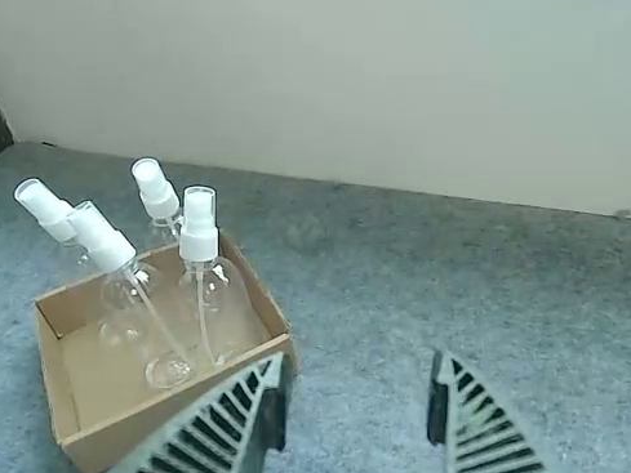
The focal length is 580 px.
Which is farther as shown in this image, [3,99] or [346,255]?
[3,99]

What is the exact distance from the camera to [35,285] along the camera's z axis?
1.735ft

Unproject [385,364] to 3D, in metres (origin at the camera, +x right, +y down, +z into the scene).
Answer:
(0.048, 0.089, 0.398)

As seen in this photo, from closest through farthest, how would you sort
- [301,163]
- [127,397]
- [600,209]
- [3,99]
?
[127,397] → [600,209] → [301,163] → [3,99]

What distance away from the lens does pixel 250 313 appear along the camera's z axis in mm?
451

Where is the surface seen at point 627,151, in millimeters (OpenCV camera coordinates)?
(237, -65, 437)

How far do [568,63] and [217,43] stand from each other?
0.987ft

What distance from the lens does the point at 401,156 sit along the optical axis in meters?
0.530

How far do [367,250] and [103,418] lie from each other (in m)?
0.238

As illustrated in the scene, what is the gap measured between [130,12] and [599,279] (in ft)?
1.544

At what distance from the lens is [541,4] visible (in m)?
0.400

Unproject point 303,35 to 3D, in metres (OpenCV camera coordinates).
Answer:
(-0.009, -0.168, 0.496)

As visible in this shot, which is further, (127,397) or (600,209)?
(600,209)

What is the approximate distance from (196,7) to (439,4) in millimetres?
218

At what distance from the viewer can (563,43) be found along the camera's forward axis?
410 mm

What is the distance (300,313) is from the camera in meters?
0.449

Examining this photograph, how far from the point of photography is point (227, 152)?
623 mm

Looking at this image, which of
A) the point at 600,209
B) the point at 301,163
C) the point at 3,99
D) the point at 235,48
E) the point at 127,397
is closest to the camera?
the point at 127,397

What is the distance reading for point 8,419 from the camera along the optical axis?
0.415 m

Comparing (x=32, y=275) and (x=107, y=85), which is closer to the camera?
(x=32, y=275)

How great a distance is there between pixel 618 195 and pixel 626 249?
0.050m

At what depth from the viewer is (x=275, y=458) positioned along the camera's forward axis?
35.6 centimetres

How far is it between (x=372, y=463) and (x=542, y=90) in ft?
0.975
